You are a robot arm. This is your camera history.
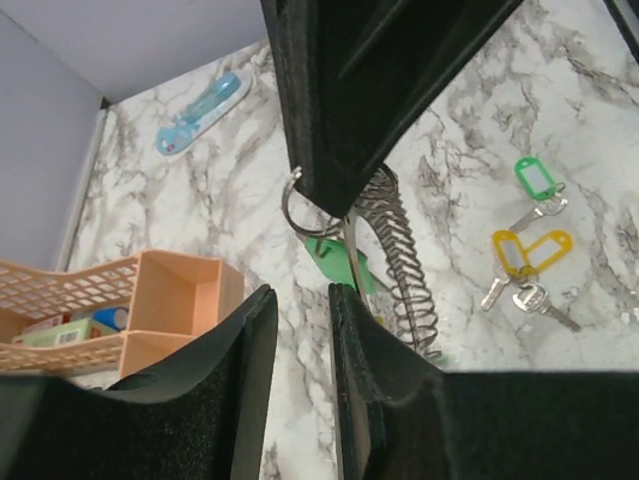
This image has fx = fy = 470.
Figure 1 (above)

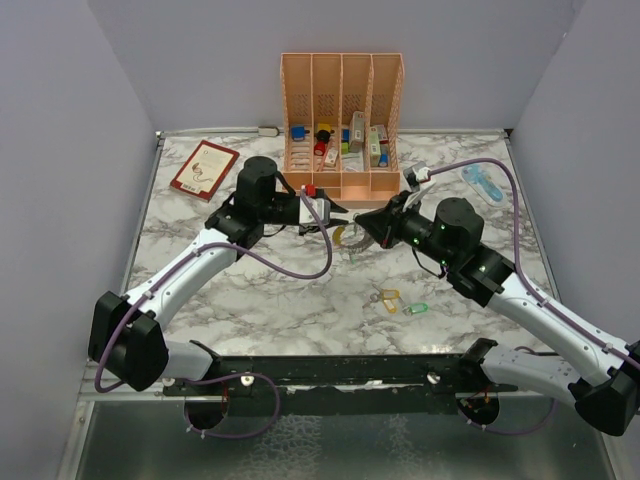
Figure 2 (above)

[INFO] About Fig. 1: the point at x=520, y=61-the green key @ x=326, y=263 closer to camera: the green key @ x=326, y=263
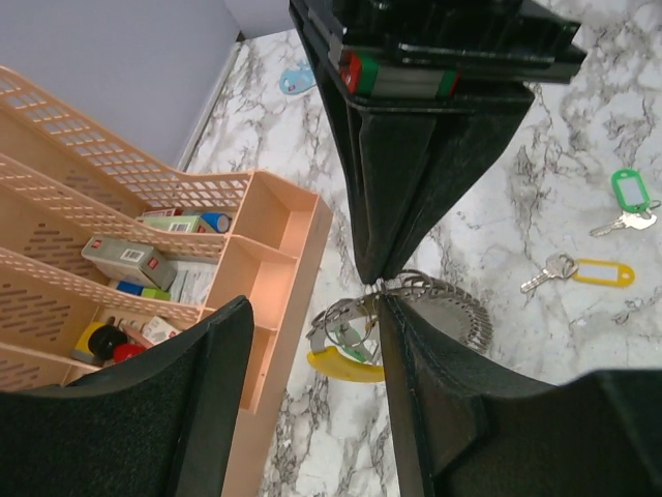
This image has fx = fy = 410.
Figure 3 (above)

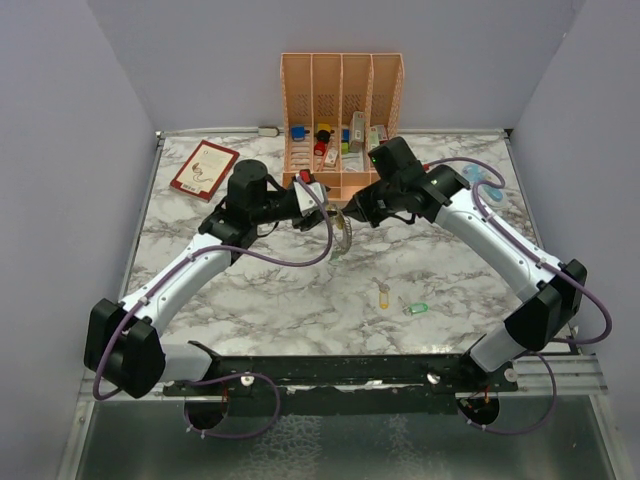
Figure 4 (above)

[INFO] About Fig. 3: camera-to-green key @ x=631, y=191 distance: 14.6 in
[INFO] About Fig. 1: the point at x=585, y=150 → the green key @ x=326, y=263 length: 14.0 in
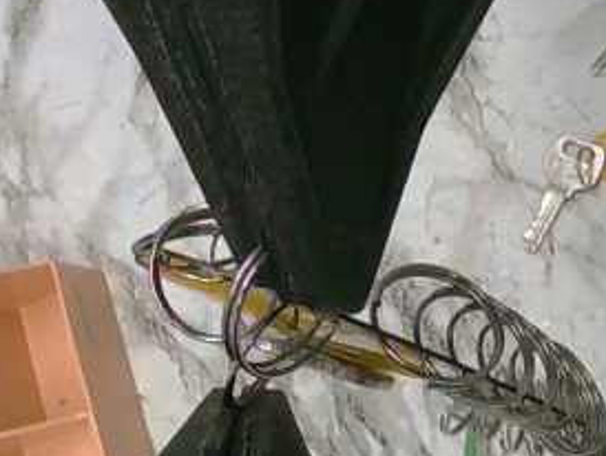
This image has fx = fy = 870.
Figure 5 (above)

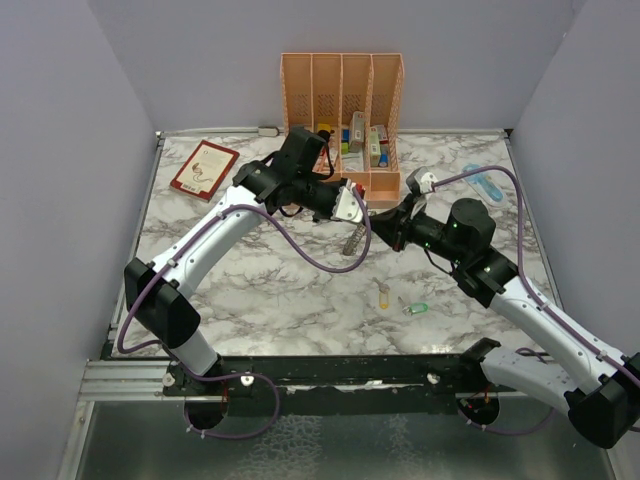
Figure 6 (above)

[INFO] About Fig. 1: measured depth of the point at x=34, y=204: 26.2 in
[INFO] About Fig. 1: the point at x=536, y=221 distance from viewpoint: 15.7 in
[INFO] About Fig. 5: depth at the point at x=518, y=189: 15.4 in
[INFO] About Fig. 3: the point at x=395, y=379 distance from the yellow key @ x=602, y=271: 12.8 in
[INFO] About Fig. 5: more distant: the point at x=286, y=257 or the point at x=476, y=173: the point at x=476, y=173
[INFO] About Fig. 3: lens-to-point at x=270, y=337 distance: 17.0 in
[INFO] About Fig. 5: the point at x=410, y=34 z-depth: 4.7 in
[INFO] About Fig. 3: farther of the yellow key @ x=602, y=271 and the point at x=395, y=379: the yellow key @ x=602, y=271
